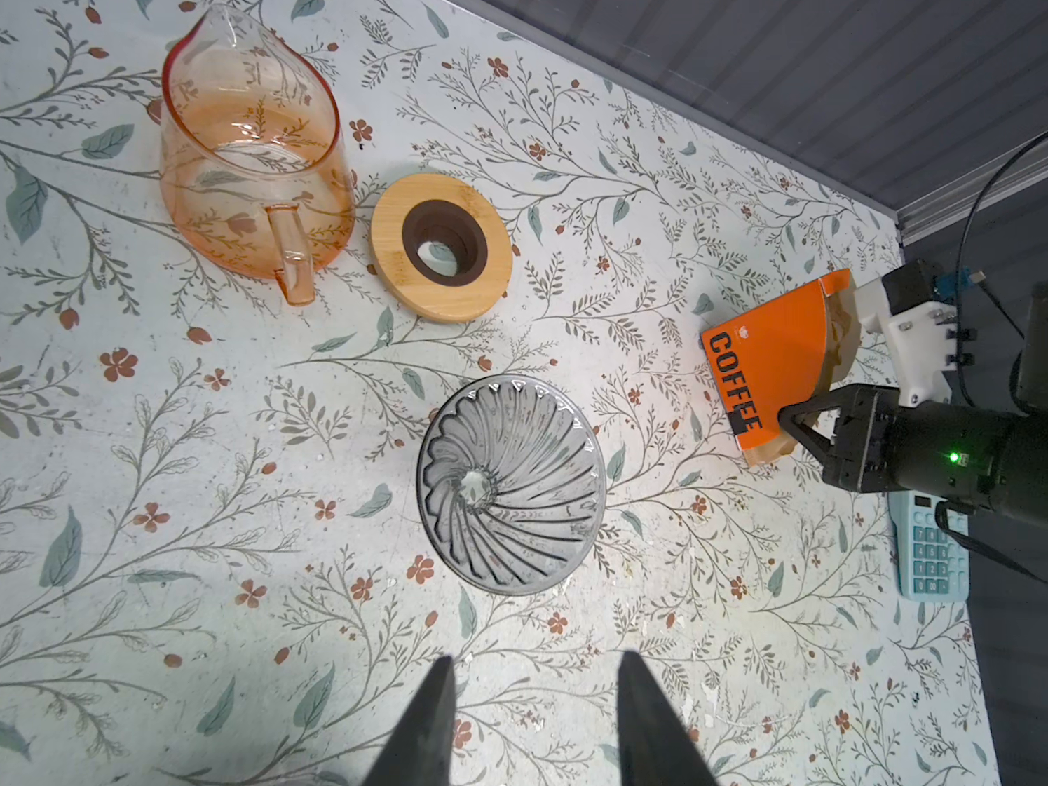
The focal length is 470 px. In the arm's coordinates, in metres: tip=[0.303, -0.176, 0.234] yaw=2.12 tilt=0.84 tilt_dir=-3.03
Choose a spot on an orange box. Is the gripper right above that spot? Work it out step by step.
Orange box: pixel (780, 350)
Spot straight below the gripper: (371, 599)
Error right in the picture: about 0.297 m
Error up in the picture: about 0.175 m
Picture right, in the arm's axes = (cos(yaw), sin(yaw)) = (cos(2.12), sin(2.12)) = (-0.522, 0.853)
Picture up, in the arm's axes = (-sin(yaw), cos(yaw)) = (-0.853, -0.522)
Move = error right * picture right + error up * picture up = 0.297 * (-0.522, 0.853) + 0.175 * (-0.853, -0.522) = (-0.304, 0.162) m
Target = tip + move = (0.303, -0.176) + (-0.304, 0.162) = (-0.001, -0.014) m
Length of the move = sqrt((-0.304)^2 + 0.162^2) = 0.344 m
Lined up (within 0.02 m)? 0.344 >= 0.02, so no
